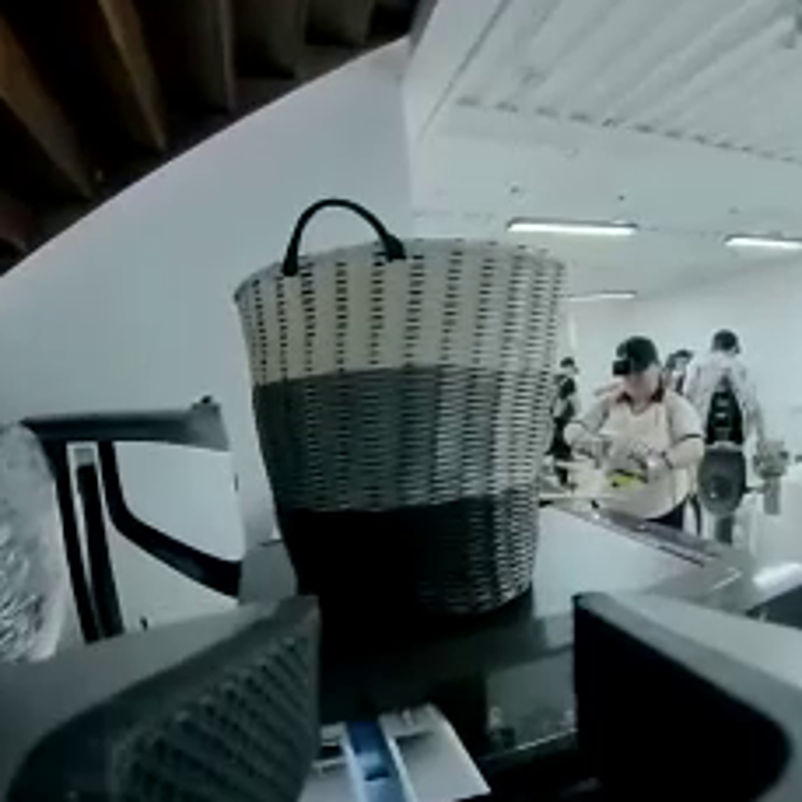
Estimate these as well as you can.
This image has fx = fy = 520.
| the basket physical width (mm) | 357 |
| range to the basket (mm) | 549 |
